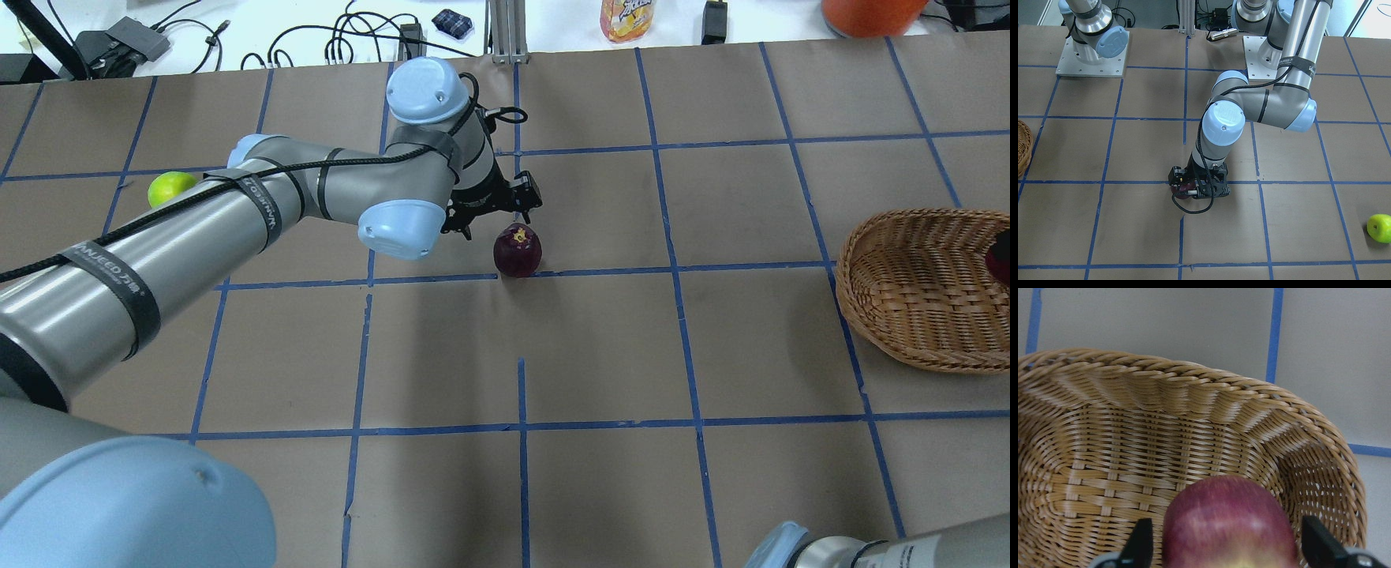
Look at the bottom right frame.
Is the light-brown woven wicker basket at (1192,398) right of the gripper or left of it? Left
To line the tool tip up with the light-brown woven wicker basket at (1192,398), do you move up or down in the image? Up
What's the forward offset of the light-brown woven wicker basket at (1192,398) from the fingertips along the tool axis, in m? Roughly 0.077 m
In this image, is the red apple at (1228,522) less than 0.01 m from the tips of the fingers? No
